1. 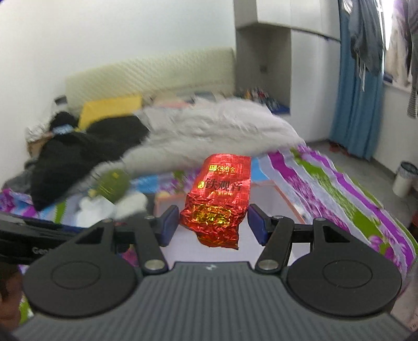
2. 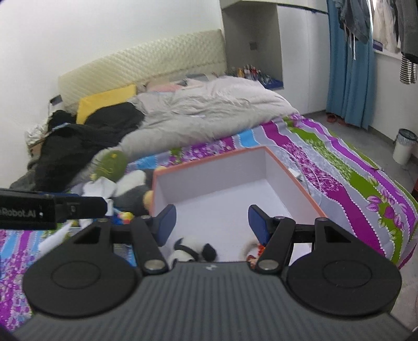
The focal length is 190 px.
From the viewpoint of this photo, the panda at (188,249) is 1.2 feet away.
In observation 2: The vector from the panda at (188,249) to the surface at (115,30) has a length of 6.8 feet.
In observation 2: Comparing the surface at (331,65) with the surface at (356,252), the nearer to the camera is the surface at (356,252).
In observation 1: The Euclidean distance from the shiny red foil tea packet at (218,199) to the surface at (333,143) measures 8.3 feet.
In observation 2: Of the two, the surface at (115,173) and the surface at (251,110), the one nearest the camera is the surface at (115,173).
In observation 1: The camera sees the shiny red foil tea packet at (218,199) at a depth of 0.5 feet.
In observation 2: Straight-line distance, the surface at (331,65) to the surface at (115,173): 7.8 feet.
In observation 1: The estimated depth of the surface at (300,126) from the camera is 6.3 feet.
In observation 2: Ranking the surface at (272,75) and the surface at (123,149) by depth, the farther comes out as the surface at (272,75).
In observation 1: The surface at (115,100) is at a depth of 5.4 feet.
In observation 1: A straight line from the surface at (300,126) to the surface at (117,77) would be 6.5 feet long.
